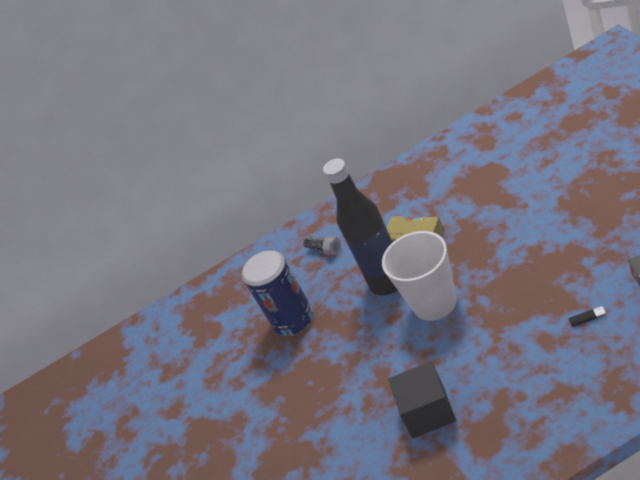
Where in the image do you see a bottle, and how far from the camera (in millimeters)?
[361, 227], 1379 millimeters

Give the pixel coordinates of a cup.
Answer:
(415, 262)

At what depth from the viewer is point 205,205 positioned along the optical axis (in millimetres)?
1833

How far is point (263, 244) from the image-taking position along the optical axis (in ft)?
5.420

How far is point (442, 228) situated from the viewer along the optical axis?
1515 mm

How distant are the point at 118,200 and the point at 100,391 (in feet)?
1.205

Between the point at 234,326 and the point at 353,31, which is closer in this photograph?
the point at 234,326

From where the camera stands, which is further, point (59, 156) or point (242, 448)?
point (59, 156)

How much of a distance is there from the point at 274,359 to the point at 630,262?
51.4cm

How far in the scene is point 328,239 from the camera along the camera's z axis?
155.4cm

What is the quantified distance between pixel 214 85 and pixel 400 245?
1.661ft

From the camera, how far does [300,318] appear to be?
4.799 feet

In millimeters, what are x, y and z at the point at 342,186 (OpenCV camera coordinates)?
(30, -72, 1348)

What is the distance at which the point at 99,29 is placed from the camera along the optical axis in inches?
62.26

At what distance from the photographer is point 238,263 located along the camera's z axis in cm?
164.2

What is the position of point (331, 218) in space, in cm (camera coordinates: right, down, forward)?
(1.9, -3.5, 163.5)

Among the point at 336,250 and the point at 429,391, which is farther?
the point at 336,250

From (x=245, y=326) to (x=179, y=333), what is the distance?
11.6cm

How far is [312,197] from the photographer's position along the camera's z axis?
6.288 feet
